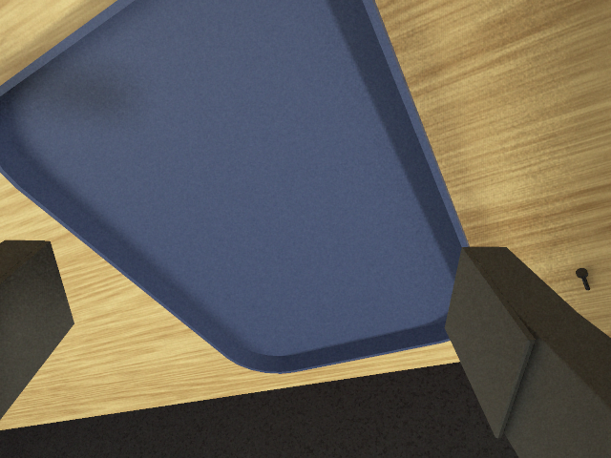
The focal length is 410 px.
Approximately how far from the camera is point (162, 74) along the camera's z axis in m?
0.21

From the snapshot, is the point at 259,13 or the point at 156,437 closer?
the point at 259,13

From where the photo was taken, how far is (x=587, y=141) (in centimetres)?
22.1

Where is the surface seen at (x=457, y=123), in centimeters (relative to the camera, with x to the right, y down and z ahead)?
(8.1, -5.6, 21.9)

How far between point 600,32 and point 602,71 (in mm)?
20

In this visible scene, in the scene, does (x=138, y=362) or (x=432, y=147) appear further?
(x=138, y=362)

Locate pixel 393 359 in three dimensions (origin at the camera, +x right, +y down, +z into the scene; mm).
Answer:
(84, 125, 391)

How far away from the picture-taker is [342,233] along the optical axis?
27.7cm

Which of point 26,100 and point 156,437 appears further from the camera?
point 156,437

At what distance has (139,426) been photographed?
886 mm

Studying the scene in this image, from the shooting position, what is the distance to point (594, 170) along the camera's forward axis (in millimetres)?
233

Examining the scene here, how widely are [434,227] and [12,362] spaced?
0.777ft

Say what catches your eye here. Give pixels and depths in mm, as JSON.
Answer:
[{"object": "bolt", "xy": [582, 276], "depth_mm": 283}, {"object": "tray", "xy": [245, 174], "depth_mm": 248}]

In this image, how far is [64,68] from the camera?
8.26 inches

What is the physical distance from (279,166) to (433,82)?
9.6 cm

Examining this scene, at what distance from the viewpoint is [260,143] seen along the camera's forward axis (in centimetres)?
23.3

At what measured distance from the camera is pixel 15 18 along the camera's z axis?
7.77 inches

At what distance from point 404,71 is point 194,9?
0.338 feet
